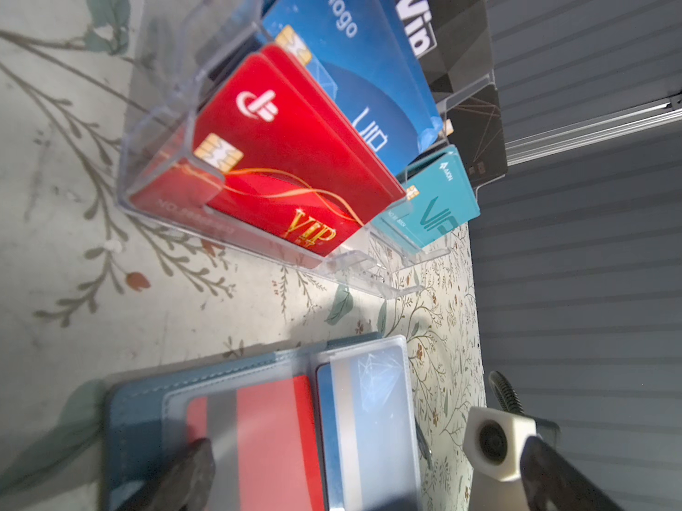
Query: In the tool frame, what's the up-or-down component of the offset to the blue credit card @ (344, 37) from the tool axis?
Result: Up: 105 mm
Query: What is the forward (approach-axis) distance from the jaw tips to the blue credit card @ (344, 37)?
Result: 47 mm
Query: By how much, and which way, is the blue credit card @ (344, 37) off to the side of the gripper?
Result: Left: 5 mm
